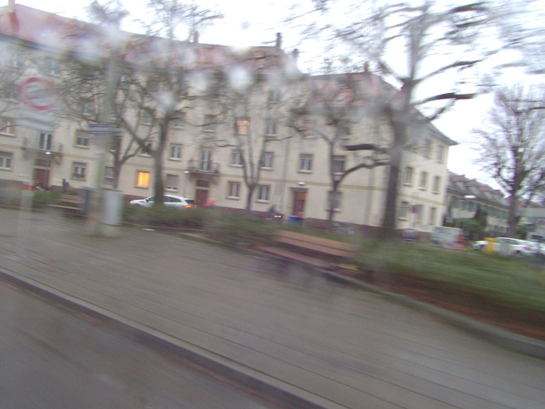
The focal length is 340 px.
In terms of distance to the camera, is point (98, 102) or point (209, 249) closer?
point (98, 102)

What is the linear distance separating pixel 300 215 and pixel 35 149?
84.1ft

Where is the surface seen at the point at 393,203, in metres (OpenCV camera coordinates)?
(4.08, -0.03, 11.53)

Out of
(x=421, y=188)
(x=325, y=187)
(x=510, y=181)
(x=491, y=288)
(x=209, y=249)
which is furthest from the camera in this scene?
(x=510, y=181)

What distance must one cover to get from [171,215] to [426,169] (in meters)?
27.1

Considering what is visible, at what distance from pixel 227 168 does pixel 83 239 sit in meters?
24.4

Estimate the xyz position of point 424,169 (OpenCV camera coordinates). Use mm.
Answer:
(14231, -3145, 32094)

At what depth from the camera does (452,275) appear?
555 cm

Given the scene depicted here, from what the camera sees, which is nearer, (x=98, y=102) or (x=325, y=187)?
(x=98, y=102)

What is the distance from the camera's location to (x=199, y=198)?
109 feet

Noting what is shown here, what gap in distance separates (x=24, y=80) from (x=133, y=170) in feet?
94.2

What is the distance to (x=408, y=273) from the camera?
20.1 ft

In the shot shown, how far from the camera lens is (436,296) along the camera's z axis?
5.60 m

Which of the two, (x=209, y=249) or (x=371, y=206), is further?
(x=371, y=206)

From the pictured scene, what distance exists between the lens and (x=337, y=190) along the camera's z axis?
25083 millimetres

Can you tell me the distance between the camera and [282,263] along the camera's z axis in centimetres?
802

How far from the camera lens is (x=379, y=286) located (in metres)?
6.33

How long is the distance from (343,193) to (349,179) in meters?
1.23

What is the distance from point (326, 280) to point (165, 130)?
13.8 meters

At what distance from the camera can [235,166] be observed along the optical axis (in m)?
32.4

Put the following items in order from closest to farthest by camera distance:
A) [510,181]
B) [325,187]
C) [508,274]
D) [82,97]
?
[508,274], [82,97], [325,187], [510,181]

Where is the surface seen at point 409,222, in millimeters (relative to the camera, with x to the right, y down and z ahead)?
(12565, 1571, 31137)

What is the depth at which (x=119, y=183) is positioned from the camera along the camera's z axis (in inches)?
1296
